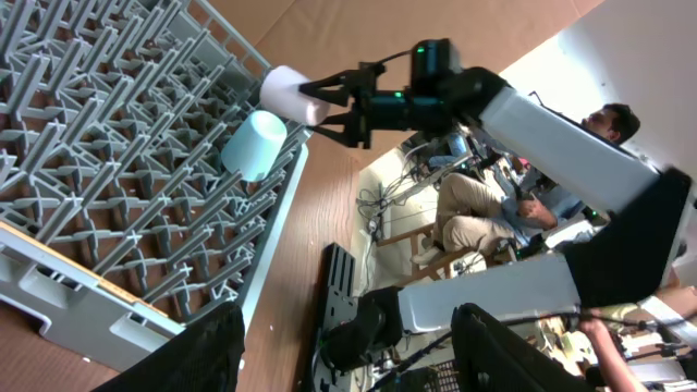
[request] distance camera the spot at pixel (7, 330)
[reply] Roughly 0.283 metres
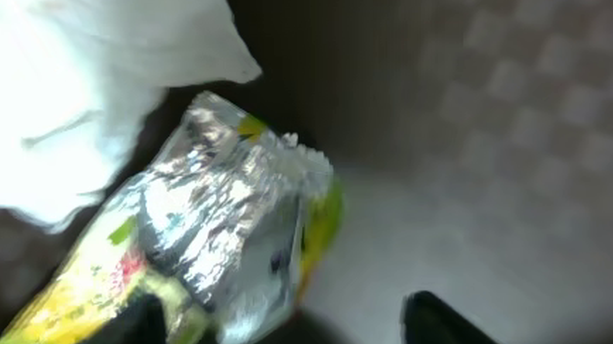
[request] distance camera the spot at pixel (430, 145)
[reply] Roughly 0.156 metres
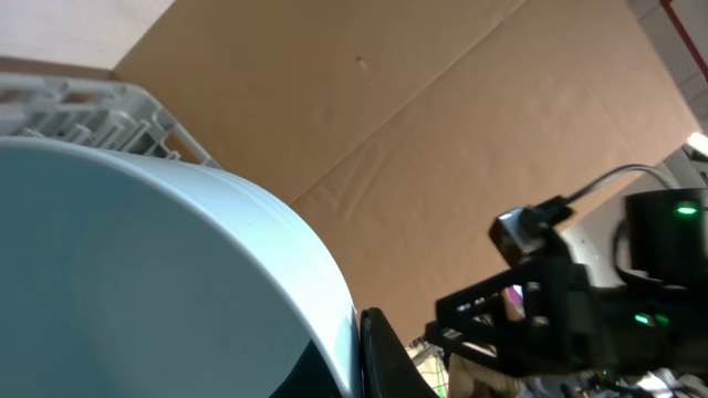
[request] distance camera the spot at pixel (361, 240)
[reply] Roughly 0.742 metres
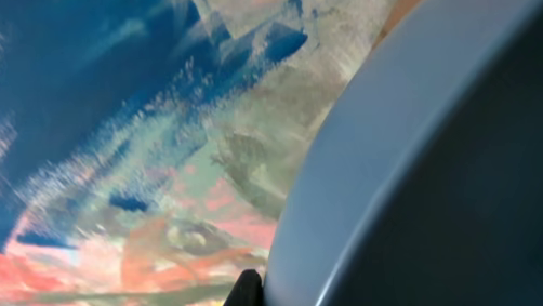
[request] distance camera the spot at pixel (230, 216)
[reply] Roughly 0.656 metres
